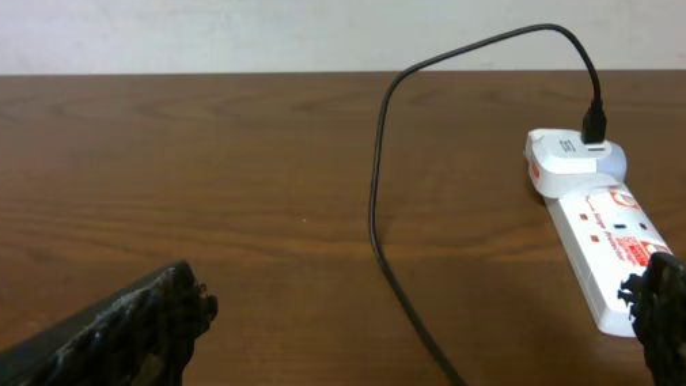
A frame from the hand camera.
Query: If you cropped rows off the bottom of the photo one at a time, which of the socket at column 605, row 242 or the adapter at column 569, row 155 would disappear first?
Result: the socket
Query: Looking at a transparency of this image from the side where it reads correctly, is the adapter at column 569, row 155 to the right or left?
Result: right
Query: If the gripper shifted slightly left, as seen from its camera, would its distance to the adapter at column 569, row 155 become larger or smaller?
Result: larger
